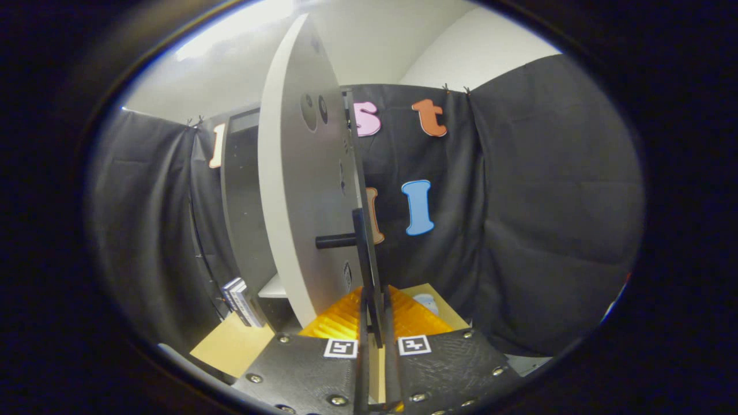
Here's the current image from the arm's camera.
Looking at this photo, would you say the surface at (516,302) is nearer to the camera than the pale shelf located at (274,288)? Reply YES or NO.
NO.

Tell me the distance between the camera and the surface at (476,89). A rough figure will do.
~71 cm.

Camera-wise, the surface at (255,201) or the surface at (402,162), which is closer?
The surface at (255,201).

